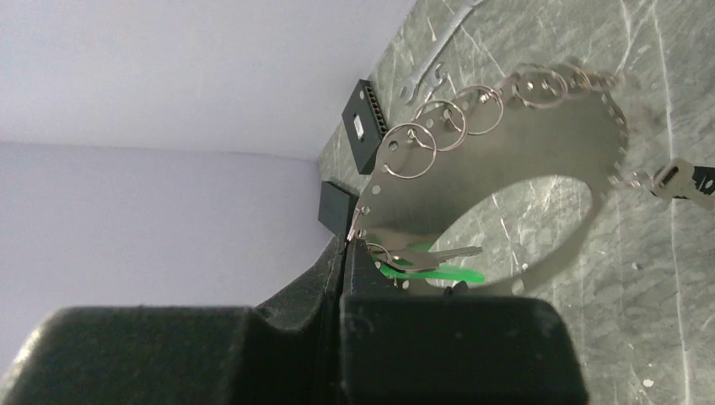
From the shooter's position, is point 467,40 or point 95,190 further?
point 95,190

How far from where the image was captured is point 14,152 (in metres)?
0.72

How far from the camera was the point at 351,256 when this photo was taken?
0.12 meters

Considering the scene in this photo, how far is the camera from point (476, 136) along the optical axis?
16.9 cm

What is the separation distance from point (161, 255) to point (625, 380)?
77.3 centimetres

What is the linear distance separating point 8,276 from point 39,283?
46mm

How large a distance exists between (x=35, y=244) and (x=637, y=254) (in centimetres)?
90.9

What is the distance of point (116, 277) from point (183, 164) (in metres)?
0.28

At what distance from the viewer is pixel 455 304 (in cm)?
3.3

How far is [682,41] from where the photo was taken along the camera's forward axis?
280 millimetres

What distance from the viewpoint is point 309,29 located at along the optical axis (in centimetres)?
61.0

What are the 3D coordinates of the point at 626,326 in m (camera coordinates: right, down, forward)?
(0.227, 0.108, 0.314)

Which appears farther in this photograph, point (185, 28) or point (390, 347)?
point (185, 28)

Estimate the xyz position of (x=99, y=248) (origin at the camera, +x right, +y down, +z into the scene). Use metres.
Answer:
(-0.513, 0.092, 0.703)

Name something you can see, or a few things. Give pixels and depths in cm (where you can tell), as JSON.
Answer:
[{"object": "keyring", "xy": [540, 143]}, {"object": "table", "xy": [641, 337], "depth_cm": 30.3}]

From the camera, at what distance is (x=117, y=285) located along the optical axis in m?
0.69

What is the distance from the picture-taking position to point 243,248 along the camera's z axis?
821mm

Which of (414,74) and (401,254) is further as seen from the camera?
(414,74)
